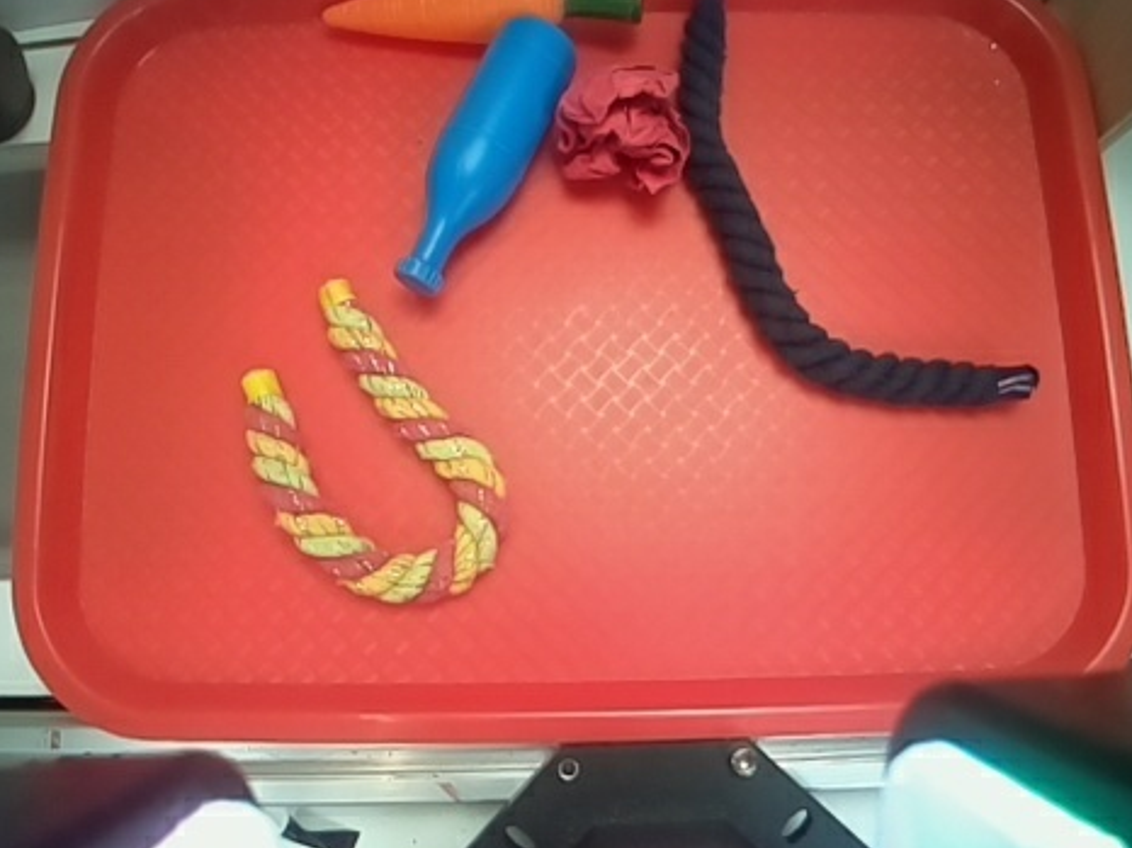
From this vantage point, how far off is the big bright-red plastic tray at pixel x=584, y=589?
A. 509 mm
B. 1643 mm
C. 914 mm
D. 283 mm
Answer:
D
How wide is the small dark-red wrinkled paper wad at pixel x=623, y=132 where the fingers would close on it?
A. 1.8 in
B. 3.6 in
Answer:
A
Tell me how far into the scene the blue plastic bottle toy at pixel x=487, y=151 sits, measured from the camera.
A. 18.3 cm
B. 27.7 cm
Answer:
B
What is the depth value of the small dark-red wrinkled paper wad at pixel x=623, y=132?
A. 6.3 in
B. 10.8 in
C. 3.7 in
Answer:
B
